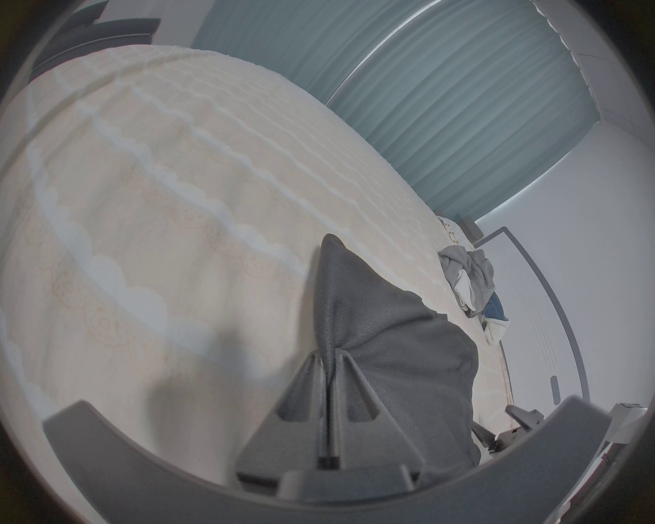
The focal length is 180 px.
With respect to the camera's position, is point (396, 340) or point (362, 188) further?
point (362, 188)

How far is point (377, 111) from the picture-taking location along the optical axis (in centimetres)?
106.4

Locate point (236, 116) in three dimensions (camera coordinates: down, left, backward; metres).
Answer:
(-0.199, 0.123, -0.183)

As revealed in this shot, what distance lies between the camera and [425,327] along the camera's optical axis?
17.9 cm

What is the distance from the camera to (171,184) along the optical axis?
3.71 inches

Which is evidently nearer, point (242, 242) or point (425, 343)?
point (242, 242)

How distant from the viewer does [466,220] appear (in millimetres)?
1419

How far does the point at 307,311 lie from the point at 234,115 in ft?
0.879

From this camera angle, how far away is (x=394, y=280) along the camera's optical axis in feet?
0.719

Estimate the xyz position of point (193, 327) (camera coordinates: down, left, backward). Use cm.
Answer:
(3.2, 6.5, -7.1)

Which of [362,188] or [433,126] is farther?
[433,126]

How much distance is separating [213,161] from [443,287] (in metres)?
0.471

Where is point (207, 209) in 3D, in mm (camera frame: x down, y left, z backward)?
(-36, 83, -106)

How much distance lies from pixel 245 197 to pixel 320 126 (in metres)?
0.427

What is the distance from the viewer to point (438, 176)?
4.206ft

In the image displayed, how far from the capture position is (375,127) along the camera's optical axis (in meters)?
1.153

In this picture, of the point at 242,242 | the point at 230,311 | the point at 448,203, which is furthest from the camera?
the point at 448,203

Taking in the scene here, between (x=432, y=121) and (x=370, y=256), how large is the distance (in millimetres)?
1527

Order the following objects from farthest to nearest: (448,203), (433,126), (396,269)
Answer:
(448,203) → (433,126) → (396,269)

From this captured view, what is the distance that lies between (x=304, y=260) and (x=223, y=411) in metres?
0.111

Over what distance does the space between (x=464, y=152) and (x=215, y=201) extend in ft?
5.778

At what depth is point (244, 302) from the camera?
9.5 cm

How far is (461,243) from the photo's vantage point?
96.9 centimetres
